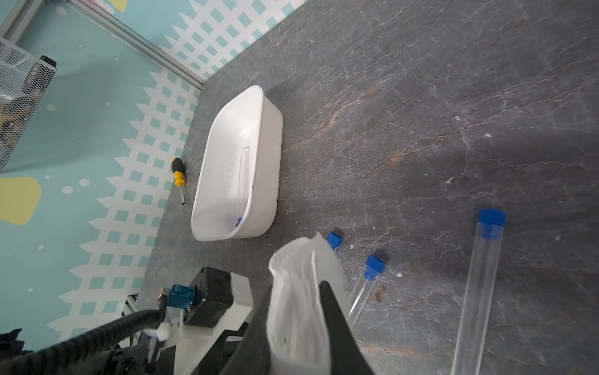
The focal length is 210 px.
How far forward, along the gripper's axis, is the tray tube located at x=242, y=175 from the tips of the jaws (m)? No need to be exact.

0.32 m more.

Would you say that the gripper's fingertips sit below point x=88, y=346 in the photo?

No.

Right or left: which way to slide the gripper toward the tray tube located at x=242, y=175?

Pretty sure it's left.

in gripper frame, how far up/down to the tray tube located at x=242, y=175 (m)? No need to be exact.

Move 0.09 m down.

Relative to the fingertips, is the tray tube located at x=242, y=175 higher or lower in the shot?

In the shot, the tray tube located at x=242, y=175 appears higher than the fingertips.

